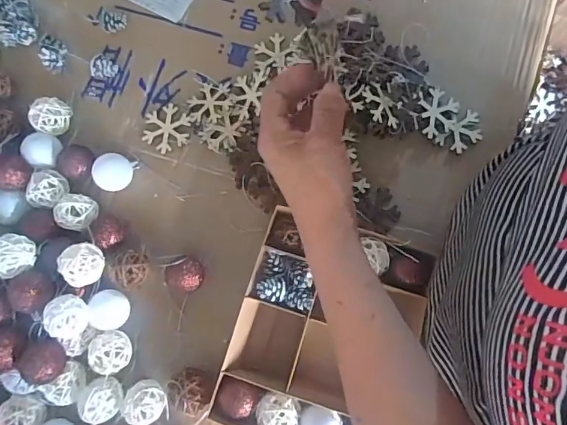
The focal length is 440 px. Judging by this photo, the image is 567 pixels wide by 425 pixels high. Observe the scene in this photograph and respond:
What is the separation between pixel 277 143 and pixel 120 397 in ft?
0.953

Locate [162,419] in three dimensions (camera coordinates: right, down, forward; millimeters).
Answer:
(-111, 190, 412)

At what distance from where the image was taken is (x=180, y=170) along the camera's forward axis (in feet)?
1.560

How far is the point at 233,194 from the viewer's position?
468 millimetres

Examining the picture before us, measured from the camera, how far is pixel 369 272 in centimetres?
28.3

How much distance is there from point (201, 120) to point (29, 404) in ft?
1.049

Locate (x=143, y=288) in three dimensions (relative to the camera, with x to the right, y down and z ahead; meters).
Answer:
(-0.145, 0.078, 0.459)

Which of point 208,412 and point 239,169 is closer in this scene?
point 208,412

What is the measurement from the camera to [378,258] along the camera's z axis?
0.411 metres

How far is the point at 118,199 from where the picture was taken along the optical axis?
467 mm

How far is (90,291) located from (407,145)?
0.352 metres

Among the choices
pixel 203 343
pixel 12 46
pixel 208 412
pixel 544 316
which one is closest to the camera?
pixel 544 316

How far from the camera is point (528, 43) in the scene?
1.573ft

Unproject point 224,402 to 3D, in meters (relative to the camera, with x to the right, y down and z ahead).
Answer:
(-0.052, 0.170, 0.399)

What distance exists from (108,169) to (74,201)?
1.76 inches

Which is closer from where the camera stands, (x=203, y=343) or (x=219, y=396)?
(x=219, y=396)

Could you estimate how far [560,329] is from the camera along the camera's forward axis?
7.04 inches

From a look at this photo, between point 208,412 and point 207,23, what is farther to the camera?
point 207,23

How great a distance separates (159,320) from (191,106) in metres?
0.230

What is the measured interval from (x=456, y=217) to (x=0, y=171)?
43.2 cm

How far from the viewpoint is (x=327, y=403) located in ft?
1.319

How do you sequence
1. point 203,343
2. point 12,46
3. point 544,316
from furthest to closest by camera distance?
point 12,46, point 203,343, point 544,316

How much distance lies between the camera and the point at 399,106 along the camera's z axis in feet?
1.505
